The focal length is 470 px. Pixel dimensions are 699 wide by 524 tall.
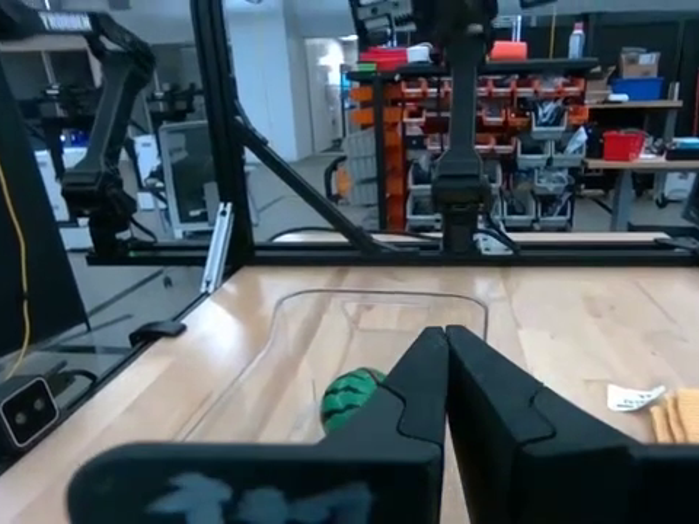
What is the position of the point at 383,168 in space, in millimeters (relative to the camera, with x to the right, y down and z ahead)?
(201, -537, 2698)

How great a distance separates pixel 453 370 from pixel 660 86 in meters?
5.400

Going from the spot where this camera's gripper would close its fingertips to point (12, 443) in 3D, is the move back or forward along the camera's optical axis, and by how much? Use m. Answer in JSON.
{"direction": "forward", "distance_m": 0.283}

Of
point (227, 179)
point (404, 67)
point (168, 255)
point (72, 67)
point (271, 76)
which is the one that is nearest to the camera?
point (227, 179)

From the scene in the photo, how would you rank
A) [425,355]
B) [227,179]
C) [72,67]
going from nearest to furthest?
[425,355]
[227,179]
[72,67]

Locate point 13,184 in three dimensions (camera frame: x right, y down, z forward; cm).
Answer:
(-156.6, -36.5, 236.9)

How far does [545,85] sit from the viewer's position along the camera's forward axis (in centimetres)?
213.9

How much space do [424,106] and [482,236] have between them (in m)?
1.844

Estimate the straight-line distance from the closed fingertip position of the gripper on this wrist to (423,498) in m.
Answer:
0.074

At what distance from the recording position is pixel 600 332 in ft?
1.667

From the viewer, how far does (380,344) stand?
52.7cm

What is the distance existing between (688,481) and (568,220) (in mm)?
2559

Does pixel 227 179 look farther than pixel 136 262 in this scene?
No

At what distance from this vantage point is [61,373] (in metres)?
0.454

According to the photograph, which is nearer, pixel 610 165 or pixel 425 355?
pixel 425 355

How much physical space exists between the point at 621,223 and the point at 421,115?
4.533 ft

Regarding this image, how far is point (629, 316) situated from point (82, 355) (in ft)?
7.930

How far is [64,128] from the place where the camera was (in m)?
3.456

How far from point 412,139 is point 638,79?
3.170 m

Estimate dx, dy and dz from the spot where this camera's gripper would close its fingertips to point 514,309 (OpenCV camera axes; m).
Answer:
(0.189, 0.041, 0.474)

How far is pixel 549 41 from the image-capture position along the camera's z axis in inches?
162.75

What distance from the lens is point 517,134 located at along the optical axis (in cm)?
224.4

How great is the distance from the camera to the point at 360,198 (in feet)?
9.733

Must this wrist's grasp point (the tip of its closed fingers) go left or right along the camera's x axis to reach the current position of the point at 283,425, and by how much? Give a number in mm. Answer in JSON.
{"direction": "left", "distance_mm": 77}

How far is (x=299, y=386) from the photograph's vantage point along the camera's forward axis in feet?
1.519

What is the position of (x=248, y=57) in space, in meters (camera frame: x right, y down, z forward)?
(-1.042, -2.134, 5.044)

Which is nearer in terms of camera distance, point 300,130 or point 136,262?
point 136,262
